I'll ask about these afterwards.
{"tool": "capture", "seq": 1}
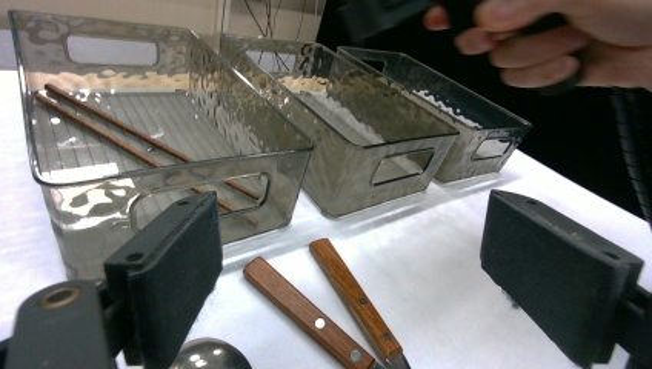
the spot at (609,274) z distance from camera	2.4 inches
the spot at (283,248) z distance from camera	10.0 inches
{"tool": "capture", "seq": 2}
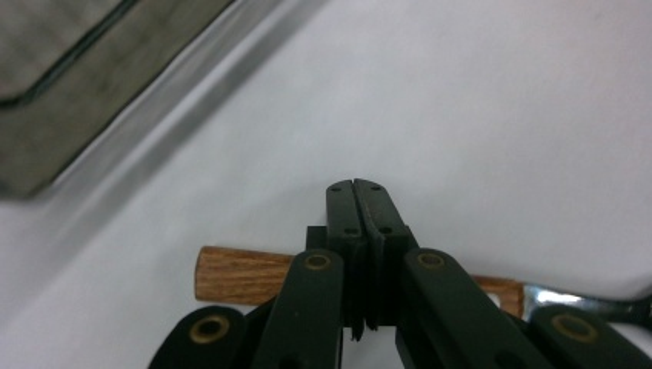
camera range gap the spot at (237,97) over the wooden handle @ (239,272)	0.9 inches
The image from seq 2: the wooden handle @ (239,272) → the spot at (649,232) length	5.3 inches
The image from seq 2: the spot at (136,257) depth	4.3 inches
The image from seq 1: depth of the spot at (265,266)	8.7 inches
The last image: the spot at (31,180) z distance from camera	4.2 inches
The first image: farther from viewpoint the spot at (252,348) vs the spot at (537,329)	the spot at (537,329)
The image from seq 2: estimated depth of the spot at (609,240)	4.3 inches
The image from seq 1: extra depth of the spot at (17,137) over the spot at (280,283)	2.2 inches
